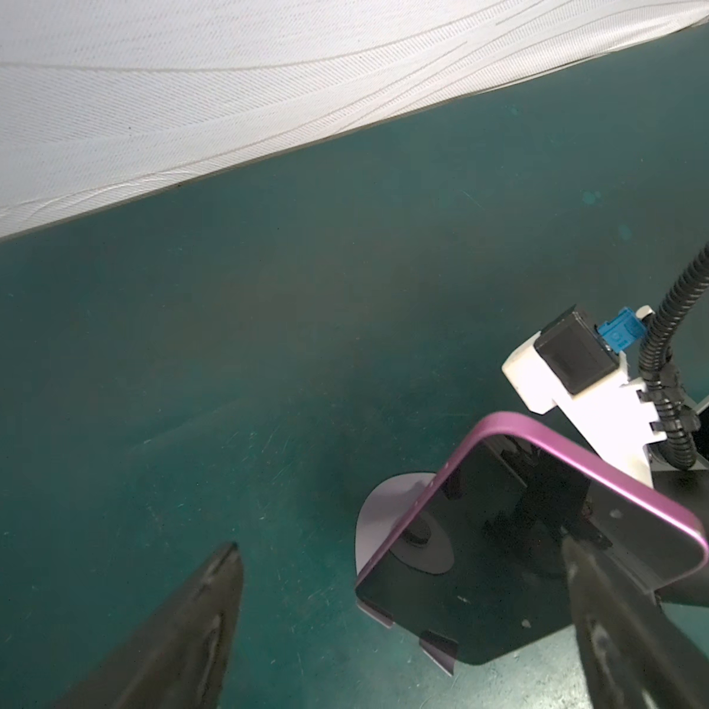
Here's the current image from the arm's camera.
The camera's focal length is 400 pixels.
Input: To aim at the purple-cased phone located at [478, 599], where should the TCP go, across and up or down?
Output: Right: 0.029 m; down: 0.063 m
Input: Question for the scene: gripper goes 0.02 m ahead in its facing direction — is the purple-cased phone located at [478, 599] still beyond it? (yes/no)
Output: Yes
